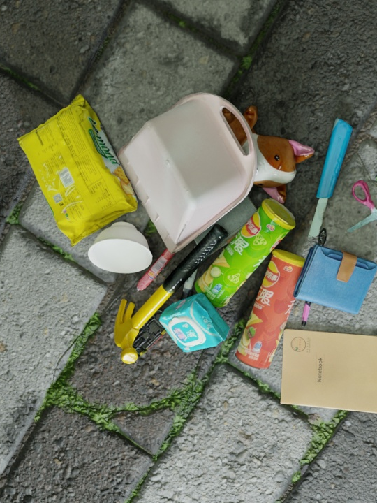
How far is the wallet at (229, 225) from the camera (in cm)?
118.7
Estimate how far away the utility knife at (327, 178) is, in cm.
115.0
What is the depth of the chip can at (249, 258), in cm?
115.3
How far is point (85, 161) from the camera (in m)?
1.165
